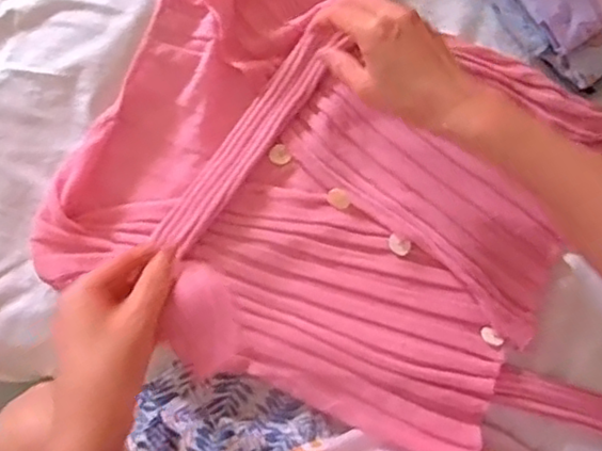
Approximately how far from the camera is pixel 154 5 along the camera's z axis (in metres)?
0.580

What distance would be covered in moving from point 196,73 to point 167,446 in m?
0.308

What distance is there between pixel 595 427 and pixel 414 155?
0.279 meters

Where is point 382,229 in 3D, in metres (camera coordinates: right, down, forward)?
(0.072, 0.002, 0.594)

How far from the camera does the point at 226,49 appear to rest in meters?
0.590

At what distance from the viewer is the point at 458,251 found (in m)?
0.589

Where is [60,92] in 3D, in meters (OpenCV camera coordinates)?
(-0.215, -0.120, 0.593)

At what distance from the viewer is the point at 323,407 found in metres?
0.559

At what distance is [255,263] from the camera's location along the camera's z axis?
57.9 cm

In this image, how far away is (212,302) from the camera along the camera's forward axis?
45.4 centimetres

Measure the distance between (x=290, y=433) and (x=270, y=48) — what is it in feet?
1.096

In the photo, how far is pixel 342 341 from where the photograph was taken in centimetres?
57.6

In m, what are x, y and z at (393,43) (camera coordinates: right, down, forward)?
(0.065, -0.129, 0.462)

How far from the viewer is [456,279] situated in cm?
58.7

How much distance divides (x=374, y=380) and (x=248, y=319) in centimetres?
11.6

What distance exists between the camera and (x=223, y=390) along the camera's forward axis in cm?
57.0

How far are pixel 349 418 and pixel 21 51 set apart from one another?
0.426 m

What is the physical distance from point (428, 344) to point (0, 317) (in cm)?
35.9
